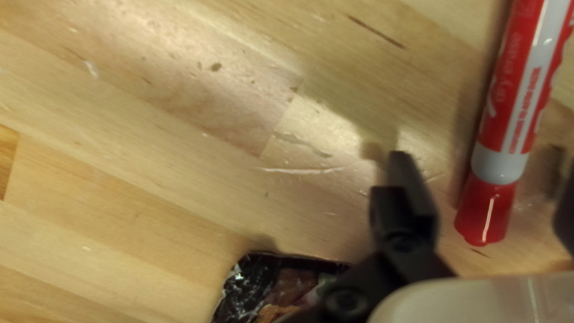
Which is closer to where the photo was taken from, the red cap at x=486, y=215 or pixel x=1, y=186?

red cap at x=486, y=215

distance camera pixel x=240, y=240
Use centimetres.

18.5

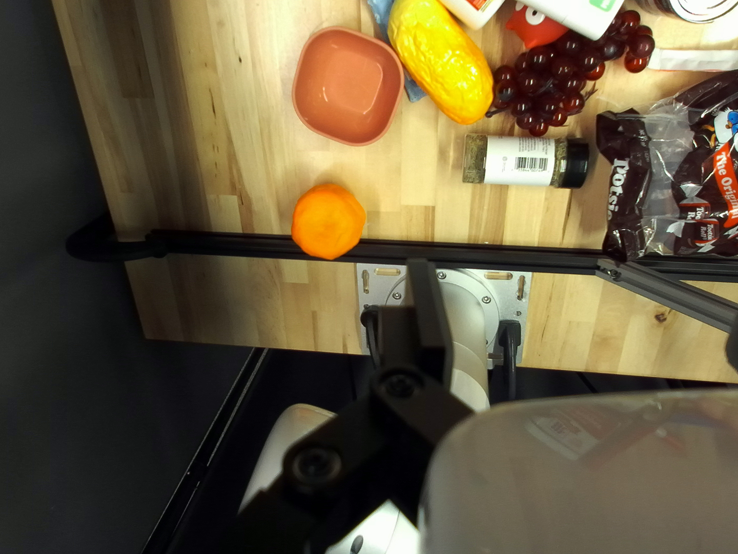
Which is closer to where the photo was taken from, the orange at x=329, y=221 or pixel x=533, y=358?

orange at x=329, y=221

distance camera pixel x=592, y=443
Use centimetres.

7.1

